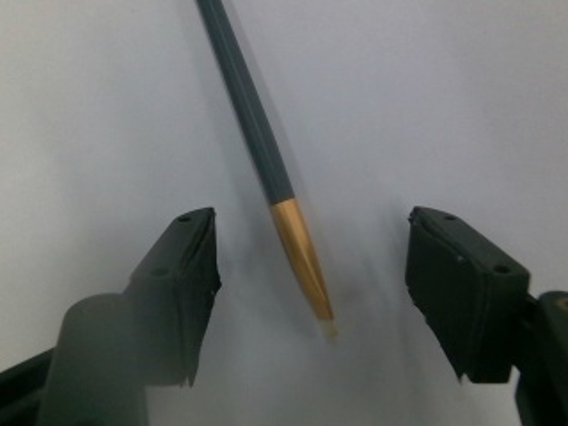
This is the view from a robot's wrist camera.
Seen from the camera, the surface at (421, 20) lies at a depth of 11.3 centimeters.
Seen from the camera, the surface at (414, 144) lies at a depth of 11.3 centimeters.
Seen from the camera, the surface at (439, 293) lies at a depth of 8.0 centimeters.
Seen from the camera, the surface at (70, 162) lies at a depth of 11.6 centimeters.
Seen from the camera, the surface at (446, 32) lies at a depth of 11.2 centimeters.
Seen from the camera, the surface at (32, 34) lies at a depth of 11.6 centimeters.
